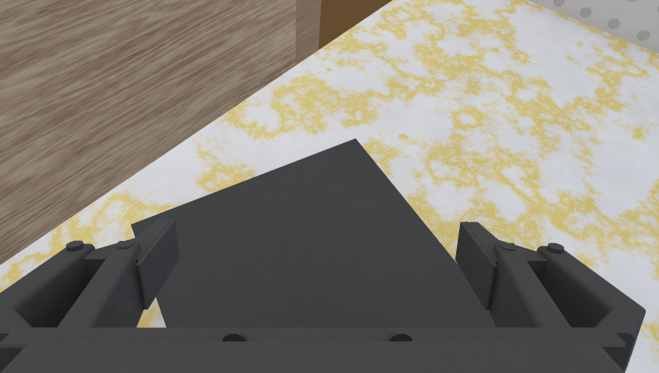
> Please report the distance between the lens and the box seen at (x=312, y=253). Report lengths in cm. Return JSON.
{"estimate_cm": 22}
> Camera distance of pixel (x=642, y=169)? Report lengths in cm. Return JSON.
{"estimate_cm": 33}
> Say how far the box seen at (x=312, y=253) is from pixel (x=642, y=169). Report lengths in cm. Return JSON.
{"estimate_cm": 29}
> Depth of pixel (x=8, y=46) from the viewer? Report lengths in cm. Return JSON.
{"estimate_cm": 43}
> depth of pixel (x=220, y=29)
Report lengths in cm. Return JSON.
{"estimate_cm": 65}
